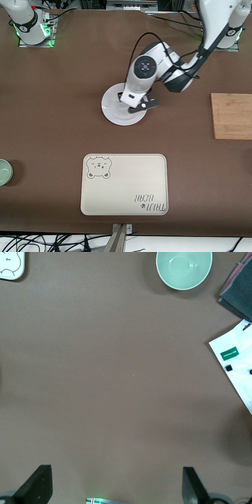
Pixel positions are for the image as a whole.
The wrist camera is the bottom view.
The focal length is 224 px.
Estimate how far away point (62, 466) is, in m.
0.671
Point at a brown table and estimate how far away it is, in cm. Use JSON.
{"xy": [103, 367], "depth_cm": 59.0}
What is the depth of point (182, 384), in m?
0.599
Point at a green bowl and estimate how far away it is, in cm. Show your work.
Pixel: (184, 268)
Endpoints: (157, 271), (209, 271)
Apparent size = 209 - 157 = 52 px
True size: about 11.5 cm
Distance from the camera = focal length * true size / apparent size = 224 * 11.5 / 52 = 49.5 cm
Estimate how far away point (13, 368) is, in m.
0.594
